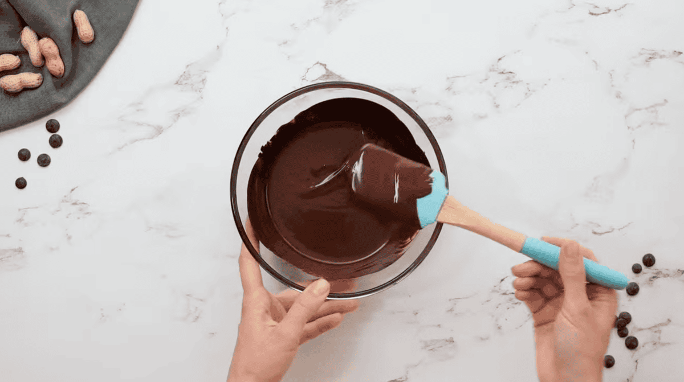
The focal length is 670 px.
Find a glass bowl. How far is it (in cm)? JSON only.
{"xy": [269, 130], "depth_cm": 66.1}
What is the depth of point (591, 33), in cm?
71.1
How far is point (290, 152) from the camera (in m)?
0.674
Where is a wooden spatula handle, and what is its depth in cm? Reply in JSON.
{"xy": [524, 243], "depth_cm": 58.4}
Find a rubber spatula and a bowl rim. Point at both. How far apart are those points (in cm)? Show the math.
Rubber spatula: pixel (441, 207), depth ~ 59.3 cm
Bowl rim: pixel (287, 99), depth ~ 63.6 cm
Offset across the image ~ 17.2 cm
Depth offset = 63.6 - 59.3 = 4.3 cm
Total distance = sqrt(offset across the image**2 + depth offset**2) = sqrt(17.2**2 + 4.3**2) = 17.7 cm
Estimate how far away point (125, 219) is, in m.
0.716
